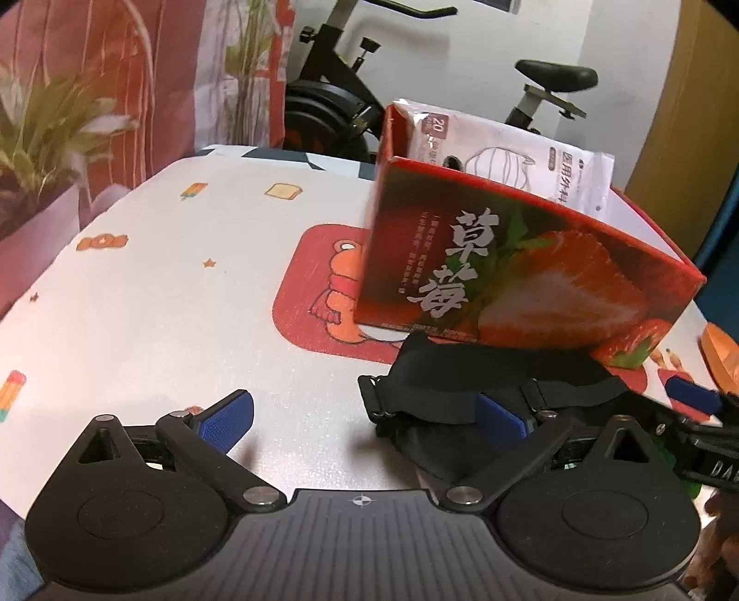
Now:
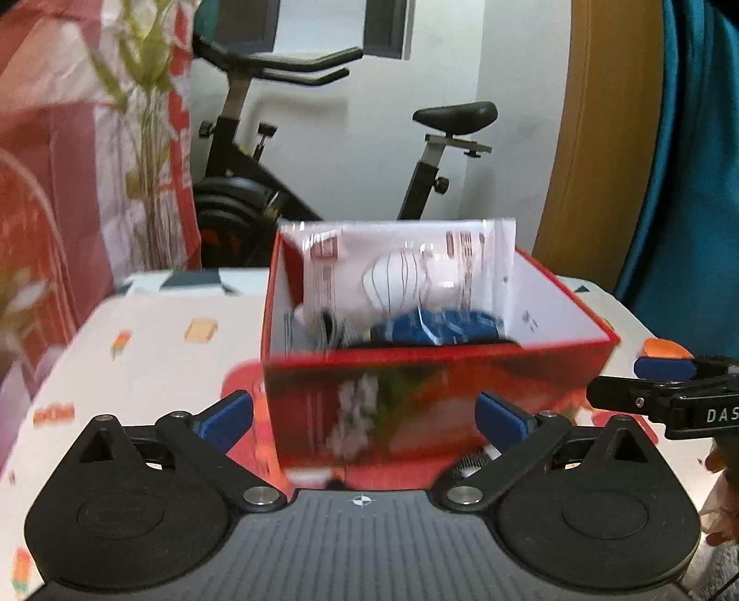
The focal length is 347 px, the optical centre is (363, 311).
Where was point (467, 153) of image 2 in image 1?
[562, 112]
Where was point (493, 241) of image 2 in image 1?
[590, 171]
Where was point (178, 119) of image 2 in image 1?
[284, 17]
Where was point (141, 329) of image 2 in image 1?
[218, 183]
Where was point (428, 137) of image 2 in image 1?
[528, 87]
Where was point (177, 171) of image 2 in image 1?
[274, 63]
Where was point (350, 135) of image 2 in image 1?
[448, 71]
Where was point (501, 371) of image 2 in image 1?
[608, 254]
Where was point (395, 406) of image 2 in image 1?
[504, 257]
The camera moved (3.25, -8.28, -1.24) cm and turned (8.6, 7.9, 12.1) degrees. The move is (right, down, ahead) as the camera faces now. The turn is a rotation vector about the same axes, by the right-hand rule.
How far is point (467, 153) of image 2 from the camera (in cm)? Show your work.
In image 1: (562, 112)
Lens distortion: too large to triangulate
Depth ~ 91.3 cm
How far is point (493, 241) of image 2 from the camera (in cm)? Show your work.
In image 1: (590, 171)
Lens distortion: too large to triangulate
Depth ~ 40.6 cm
